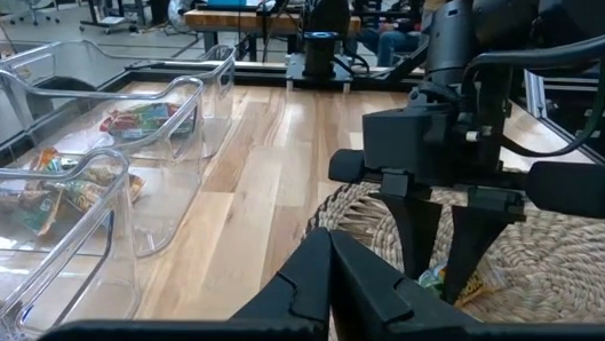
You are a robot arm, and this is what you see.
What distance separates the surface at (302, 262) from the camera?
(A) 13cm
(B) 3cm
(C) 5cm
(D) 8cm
D
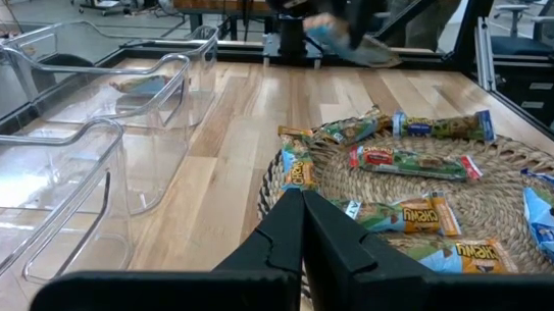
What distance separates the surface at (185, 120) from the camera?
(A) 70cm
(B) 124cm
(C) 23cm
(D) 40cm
D
